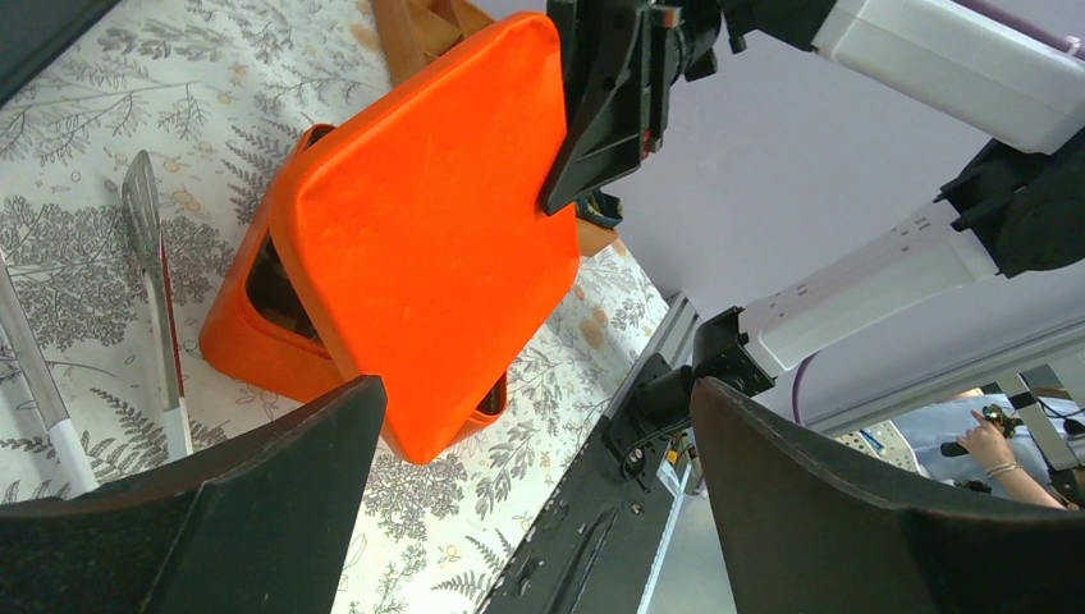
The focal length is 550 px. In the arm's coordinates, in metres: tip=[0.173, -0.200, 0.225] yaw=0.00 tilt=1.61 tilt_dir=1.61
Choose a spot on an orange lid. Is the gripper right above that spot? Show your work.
Orange lid: at (431, 262)
Spot straight below the gripper: (238, 574)
Gap right in the picture ≈ -0.004 m
Gap up in the picture ≈ 0.104 m
Picture right, in the arm's axes = (cos(yaw), sin(yaw)) = (cos(0.00), sin(0.00)) = (1.000, 0.000)
Picture up, in the arm's axes = (-sin(yaw), cos(yaw)) = (0.000, 1.000)
Move = gap right × picture right + gap up × picture up = -0.004 × (1.000, 0.000) + 0.104 × (0.000, 1.000) = (-0.004, 0.104) m
Target = tip + move = (0.173, -0.200) + (-0.004, 0.104) = (0.169, -0.096) m
Length of the move = √((-0.004)² + 0.104²) = 0.104 m
Lined up (within 0.02 m)? 0.104 ≥ 0.02, so no
